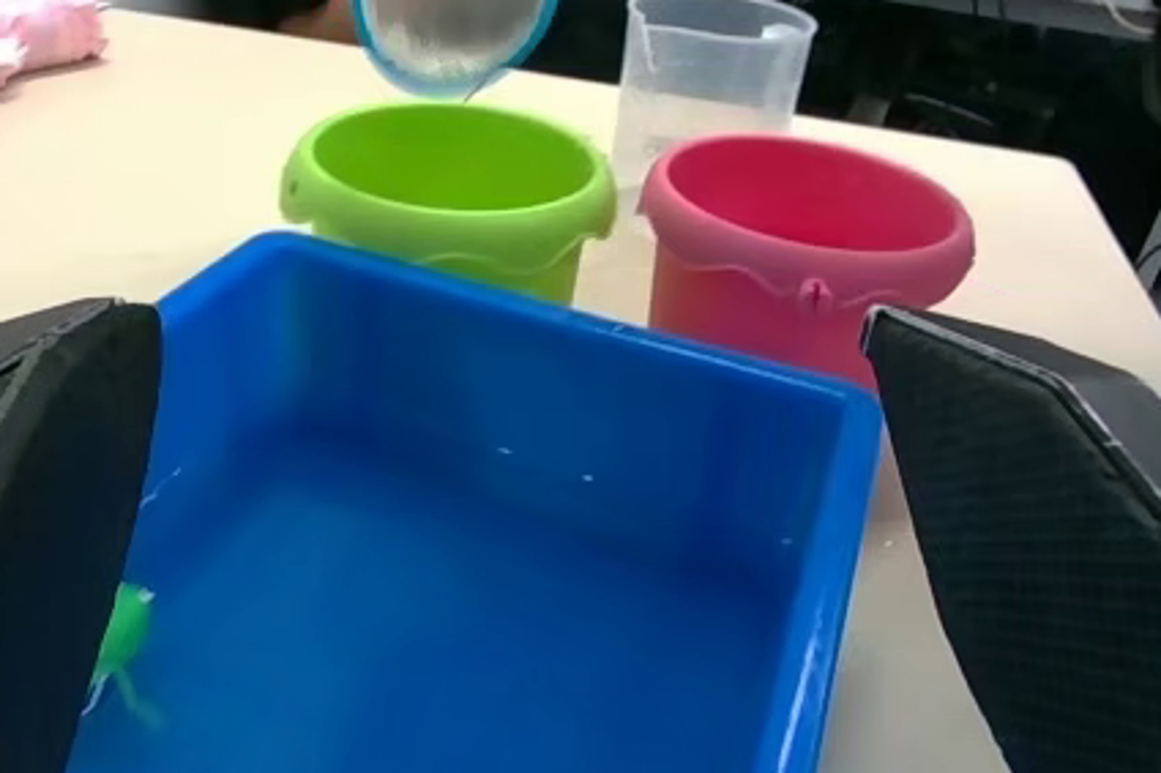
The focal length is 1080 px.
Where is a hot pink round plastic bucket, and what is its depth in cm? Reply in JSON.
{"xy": [788, 203], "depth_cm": 41.3}
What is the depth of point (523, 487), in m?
0.34
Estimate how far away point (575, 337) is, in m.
0.31
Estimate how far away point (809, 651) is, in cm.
21.6
